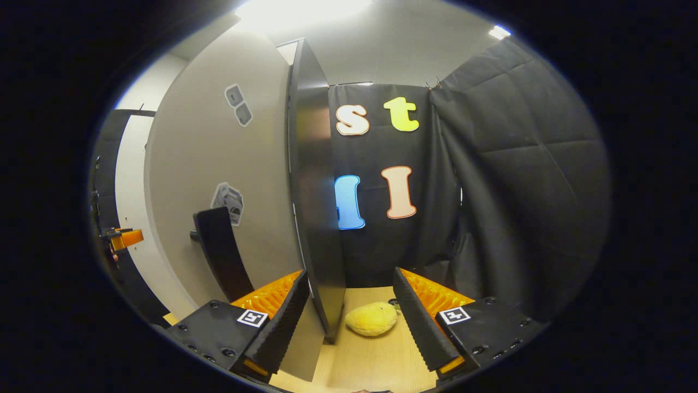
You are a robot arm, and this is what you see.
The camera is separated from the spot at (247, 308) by 0.071 meters.
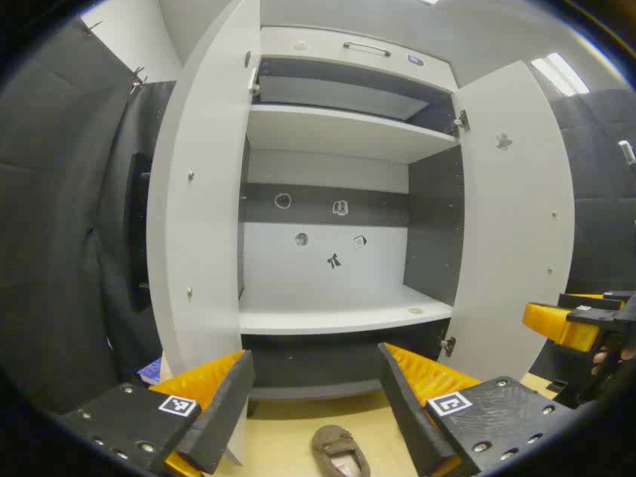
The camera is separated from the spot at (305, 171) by 0.669 meters.
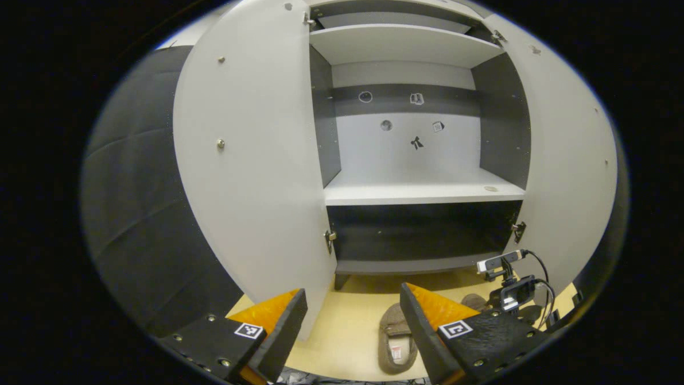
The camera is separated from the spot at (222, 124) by 0.119 meters.
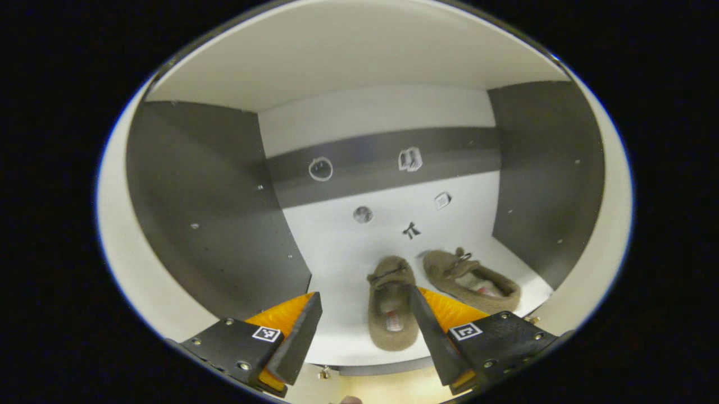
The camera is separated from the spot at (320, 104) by 0.287 meters.
